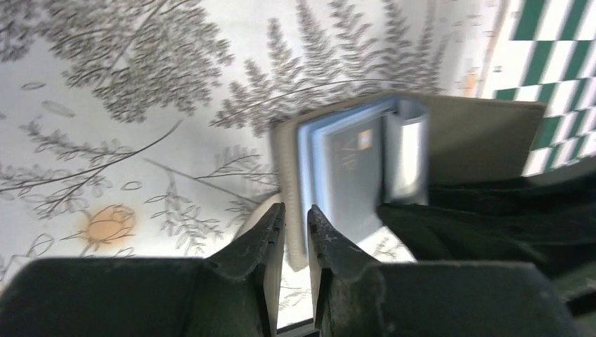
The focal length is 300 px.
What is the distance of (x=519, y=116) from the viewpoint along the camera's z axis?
0.514ft

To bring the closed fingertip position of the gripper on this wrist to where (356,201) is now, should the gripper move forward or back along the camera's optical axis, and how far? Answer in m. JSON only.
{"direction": "forward", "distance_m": 0.036}

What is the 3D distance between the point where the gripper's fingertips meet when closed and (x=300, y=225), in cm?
3.4

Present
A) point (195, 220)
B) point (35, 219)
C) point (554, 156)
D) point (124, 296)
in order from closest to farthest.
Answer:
point (124, 296), point (35, 219), point (195, 220), point (554, 156)

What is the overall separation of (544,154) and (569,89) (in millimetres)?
74

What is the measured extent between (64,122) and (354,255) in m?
0.112

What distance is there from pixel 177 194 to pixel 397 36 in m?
0.147

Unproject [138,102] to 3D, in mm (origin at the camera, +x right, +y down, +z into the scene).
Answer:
(-64, -28, 119)

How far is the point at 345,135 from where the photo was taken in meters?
0.162

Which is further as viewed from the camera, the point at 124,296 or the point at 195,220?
the point at 195,220

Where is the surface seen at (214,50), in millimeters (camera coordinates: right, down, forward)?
(-36, -50, 125)

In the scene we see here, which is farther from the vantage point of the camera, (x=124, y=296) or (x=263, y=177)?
(x=263, y=177)

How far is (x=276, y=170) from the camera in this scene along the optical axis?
16.5 centimetres

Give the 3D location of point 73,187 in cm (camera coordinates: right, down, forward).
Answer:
(-9.0, 0.6, 11.8)

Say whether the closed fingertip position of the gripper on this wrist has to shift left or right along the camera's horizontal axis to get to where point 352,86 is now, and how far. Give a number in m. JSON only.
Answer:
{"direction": "right", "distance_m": 0.032}

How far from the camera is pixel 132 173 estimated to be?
0.128 metres

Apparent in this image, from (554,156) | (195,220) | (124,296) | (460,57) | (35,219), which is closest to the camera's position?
(124,296)

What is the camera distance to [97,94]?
0.111 metres

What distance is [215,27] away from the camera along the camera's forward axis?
0.401 feet

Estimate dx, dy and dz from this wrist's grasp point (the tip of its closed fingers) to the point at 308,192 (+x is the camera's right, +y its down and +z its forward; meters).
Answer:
(0.007, -0.007, 0.018)

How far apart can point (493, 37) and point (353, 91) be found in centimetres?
12.9

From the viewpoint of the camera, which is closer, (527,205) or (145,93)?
(145,93)

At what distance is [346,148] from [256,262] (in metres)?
0.102

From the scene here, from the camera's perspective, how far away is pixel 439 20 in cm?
18.4

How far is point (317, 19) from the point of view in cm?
14.3

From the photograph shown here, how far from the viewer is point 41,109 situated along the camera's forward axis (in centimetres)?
10.4

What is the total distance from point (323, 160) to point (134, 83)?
9.2 cm
